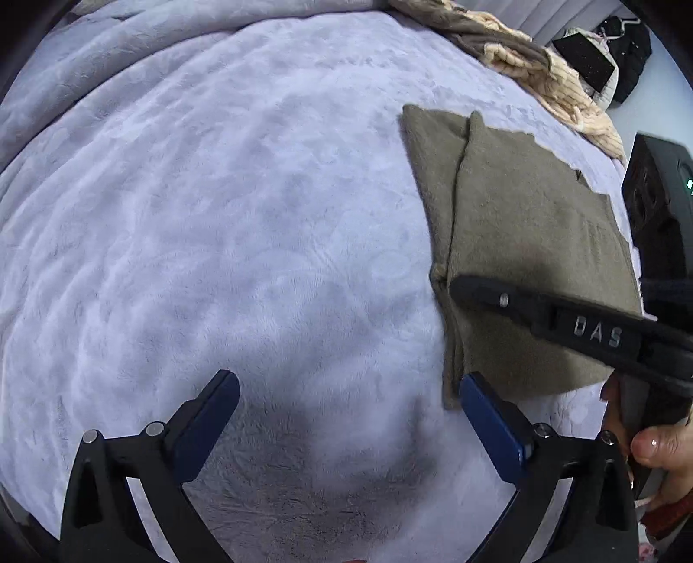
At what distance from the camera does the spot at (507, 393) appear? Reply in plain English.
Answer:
I'd estimate 15.2 centimeters.
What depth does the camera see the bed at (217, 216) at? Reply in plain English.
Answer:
Approximately 14.9 centimeters.
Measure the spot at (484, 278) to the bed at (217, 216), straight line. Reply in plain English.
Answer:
It's about 16.7 centimeters.
